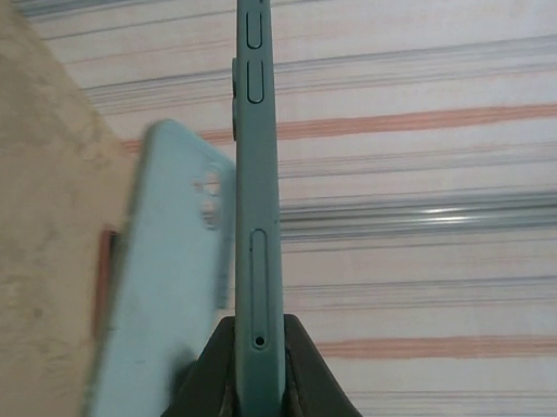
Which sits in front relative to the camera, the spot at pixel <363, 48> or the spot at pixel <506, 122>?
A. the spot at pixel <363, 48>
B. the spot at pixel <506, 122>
A.

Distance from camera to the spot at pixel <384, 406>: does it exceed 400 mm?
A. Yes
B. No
A.

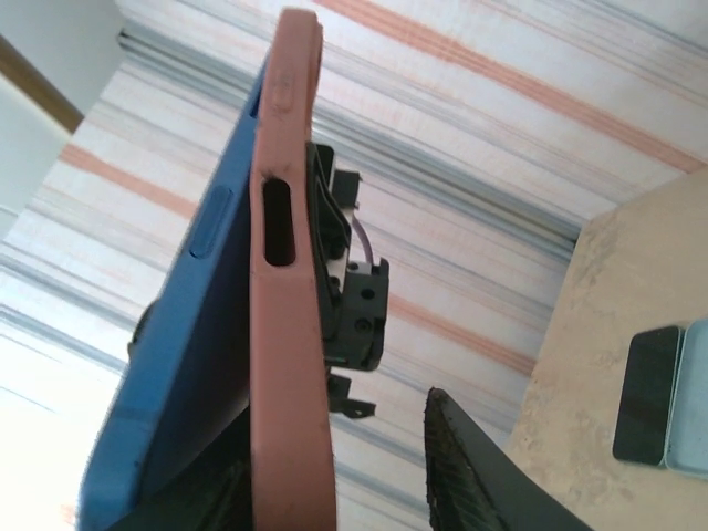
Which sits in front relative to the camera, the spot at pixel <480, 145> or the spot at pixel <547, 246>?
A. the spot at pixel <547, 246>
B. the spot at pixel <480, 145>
B.

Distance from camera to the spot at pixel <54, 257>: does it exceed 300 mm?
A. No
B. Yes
B.

